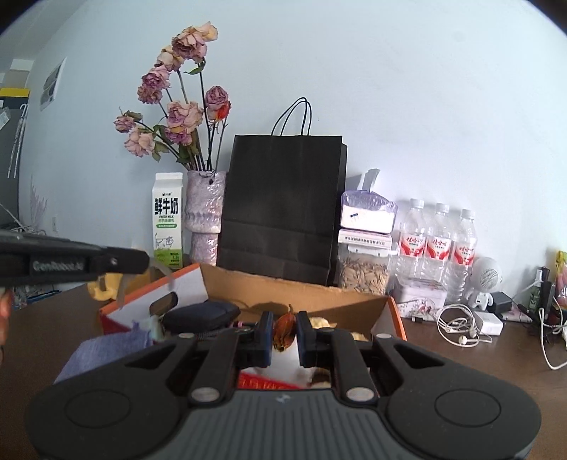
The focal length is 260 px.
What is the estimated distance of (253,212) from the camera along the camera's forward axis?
563mm

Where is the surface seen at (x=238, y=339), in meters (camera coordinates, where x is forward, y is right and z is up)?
(0.091, -0.017, -0.030)

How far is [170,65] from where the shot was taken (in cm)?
44.4

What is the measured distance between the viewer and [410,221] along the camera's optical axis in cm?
51.8

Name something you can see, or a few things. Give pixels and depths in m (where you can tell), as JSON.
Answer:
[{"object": "open cardboard box", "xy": [283, 287], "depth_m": 0.415}, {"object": "dark wooden table", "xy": [476, 361], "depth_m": 0.311}, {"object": "dried orange-brown flower bud", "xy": [285, 327]}]

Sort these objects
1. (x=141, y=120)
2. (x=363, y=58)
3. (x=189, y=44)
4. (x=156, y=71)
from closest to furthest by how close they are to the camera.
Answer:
1. (x=189, y=44)
2. (x=156, y=71)
3. (x=363, y=58)
4. (x=141, y=120)

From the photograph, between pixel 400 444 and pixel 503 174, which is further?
pixel 503 174

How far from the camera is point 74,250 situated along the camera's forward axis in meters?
0.099

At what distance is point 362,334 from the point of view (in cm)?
39.5

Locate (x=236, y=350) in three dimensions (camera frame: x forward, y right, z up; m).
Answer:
(0.081, -0.016, -0.031)

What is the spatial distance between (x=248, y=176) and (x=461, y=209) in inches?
19.34

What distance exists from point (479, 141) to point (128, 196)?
1.101m

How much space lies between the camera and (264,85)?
0.583 meters

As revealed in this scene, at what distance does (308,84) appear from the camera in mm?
550

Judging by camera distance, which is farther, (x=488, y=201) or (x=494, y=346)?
(x=488, y=201)

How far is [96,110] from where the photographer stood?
822 millimetres

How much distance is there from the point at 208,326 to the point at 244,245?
0.317m

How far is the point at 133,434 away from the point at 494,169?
707 millimetres
